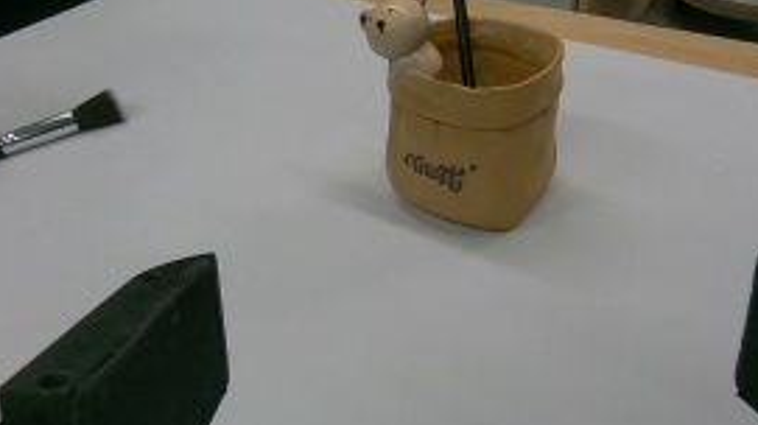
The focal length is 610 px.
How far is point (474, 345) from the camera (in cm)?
24.3
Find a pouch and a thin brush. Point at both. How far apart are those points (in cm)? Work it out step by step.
Pouch: pixel (476, 130), depth ≈ 25.5 cm
Thin brush: pixel (460, 4), depth ≈ 28.7 cm
Gap across the image ≈ 6.6 cm
Depth gap = 28.7 − 25.5 = 3.2 cm
Straight-line distance = √(gap across the image² + depth gap²) = √(6.6² + 3.2²) = 7.3 cm
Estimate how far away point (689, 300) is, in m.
0.25
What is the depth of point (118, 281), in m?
0.29
